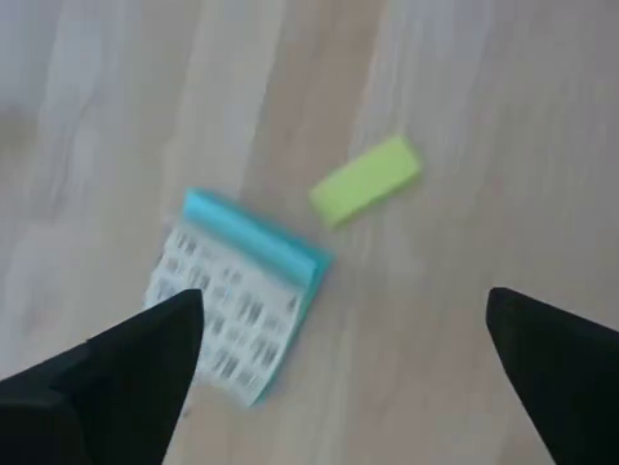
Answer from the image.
* **the small multicoloured card @ column 232, row 296 camera range:** 189 mm
* **distance the small multicoloured card @ column 232, row 296 to the tiny yellow eraser @ column 365, row 180:** 79 mm
* **Euclidean distance the point at column 602, row 401 to the point at column 436, row 187:** 117 mm
* **the point at column 565, row 269 distance from viewpoint:** 161 mm
* **depth at the tiny yellow eraser @ column 365, row 180:** 180 mm
* **camera-to-point at column 436, row 187 distance:** 177 mm
* **estimated depth of the point at column 240, row 438:** 198 mm
* **the point at column 602, row 401 camera range:** 70 mm
